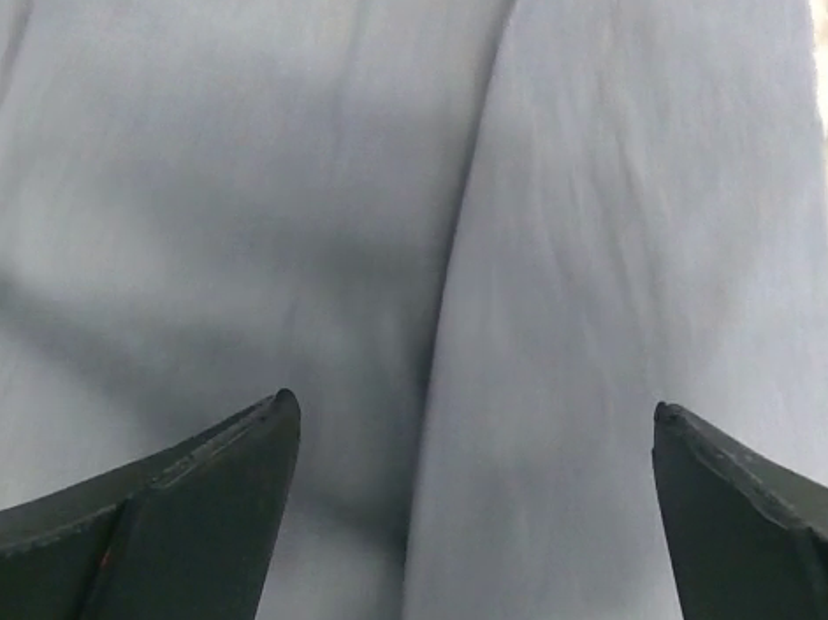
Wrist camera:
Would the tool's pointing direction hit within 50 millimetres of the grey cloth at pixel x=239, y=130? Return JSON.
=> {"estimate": false}
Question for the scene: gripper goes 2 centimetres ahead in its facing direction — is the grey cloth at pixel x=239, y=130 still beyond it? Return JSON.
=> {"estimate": true}
